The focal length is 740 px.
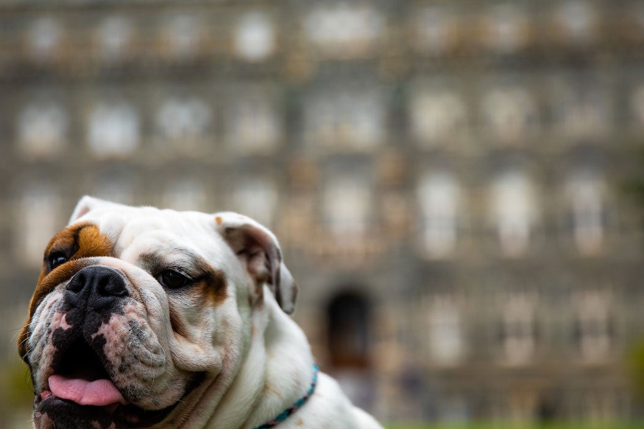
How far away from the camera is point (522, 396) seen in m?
22.7

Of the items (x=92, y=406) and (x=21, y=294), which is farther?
(x=21, y=294)

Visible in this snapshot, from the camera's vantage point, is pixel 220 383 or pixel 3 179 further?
pixel 3 179

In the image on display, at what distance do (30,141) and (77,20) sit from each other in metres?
4.53

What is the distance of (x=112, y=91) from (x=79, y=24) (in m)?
2.77

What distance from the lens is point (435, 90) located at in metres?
24.4

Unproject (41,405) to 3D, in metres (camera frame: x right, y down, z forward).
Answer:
(-0.79, 0.54, 2.08)

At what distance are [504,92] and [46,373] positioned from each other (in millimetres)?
23720

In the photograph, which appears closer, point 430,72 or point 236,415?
point 236,415

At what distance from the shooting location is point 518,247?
23463 millimetres

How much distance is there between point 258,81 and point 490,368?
1186 cm

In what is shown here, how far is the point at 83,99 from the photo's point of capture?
25182 mm

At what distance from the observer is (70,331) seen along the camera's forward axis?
6.81 feet

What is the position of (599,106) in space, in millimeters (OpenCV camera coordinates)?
(9049, -3520, 24292)

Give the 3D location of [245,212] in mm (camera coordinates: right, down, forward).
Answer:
(-2461, -78, 23707)

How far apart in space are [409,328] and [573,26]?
11735mm

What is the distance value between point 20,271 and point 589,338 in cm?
1834

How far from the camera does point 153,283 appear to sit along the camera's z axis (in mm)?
2222

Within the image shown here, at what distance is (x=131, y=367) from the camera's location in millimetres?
2061

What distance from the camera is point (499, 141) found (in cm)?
2405

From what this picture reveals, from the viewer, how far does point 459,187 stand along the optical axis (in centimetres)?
2379
